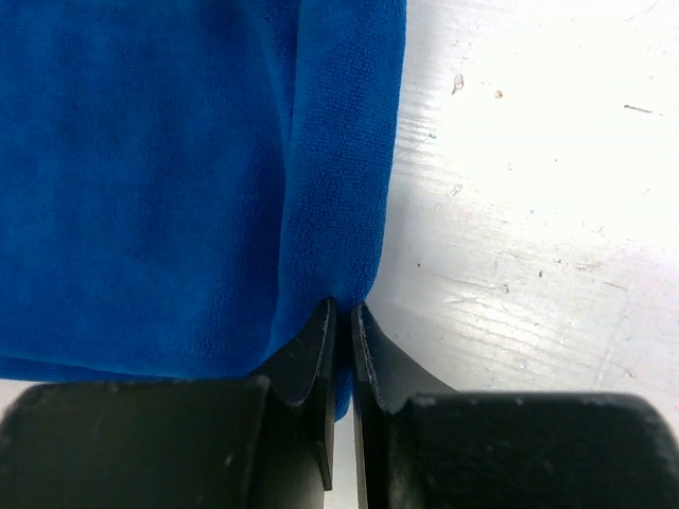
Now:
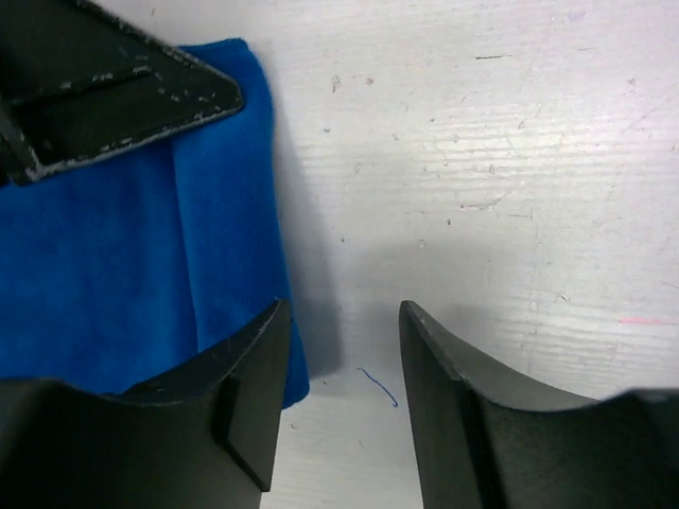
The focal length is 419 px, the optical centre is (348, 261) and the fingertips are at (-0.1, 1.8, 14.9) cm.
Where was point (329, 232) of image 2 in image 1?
[405, 252]
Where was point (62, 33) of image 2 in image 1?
out of view
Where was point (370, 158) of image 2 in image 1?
[475, 182]
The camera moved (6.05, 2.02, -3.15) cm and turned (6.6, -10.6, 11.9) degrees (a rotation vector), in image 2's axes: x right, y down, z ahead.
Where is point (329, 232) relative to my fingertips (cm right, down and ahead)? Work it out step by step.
Same point in image 1: (405, 252)
Lens distortion: small
With the camera's turn undone = (405, 252) rotated by (-6.6, 10.6, -11.9) degrees = (489, 280)
Parallax in x = 489 - 329 = 160 px
Pixels from centre = 489 - 348 = 141 px
Depth = (focal length * move right - pixels from centre * move ahead) / parallax = (419 * 6.05 - 141 * (-3.15)) / 160 = (2534.95 - (-444.15)) / 160 = 2979.1 / 160 = 18.6 cm
Right of the camera = (x - centre x) * depth / focal length = (329 - 348) * 18.6 / 419 = -0.8 cm
Down from the camera = (y - centre y) * depth / focal length = (232 - 261) * 18.6 / 419 = -1.3 cm
From the fingertips = (right, down, depth) - fingertips = (-0.8, -1.3, 18.6) - (-0.1, 1.8, 14.9) = (-0.7, -3.1, 3.7) cm
Is that point where the fingertips would close? no
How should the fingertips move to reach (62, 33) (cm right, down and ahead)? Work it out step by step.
Same point in image 1: out of view, so can't triangulate
Depth ~ 13.6 cm
Right of the camera ~ -9.4 cm
Down from the camera ~ -7.5 cm
From the fingertips = (right, down, depth) - fingertips = (-9.4, -7.5, 13.6) - (-0.1, 1.8, 14.9) = (-9.3, -9.3, -1.3) cm
Is that point where the fingertips would close? no
